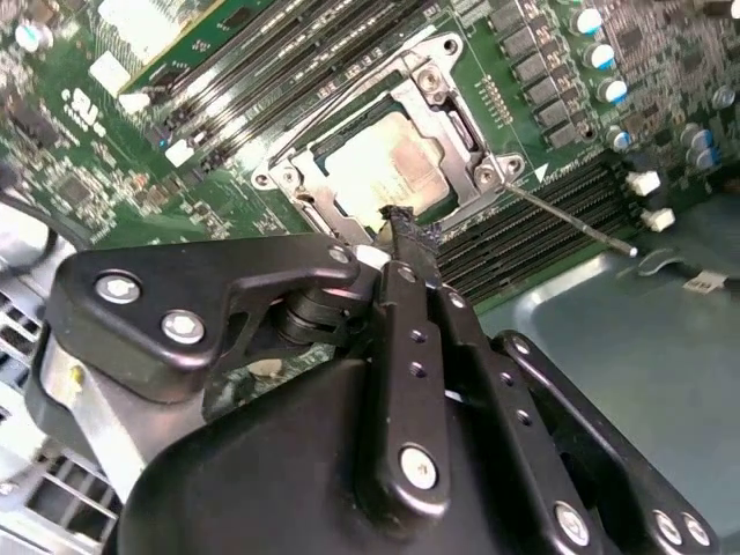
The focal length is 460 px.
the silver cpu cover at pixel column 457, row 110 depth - 18.3cm
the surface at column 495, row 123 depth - 18.7cm
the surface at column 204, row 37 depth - 15.3cm
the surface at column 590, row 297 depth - 20.9cm
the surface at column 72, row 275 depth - 6.9cm
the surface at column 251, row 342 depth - 10.2cm
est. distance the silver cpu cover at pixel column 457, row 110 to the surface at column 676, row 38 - 8.5cm
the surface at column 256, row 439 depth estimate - 6.3cm
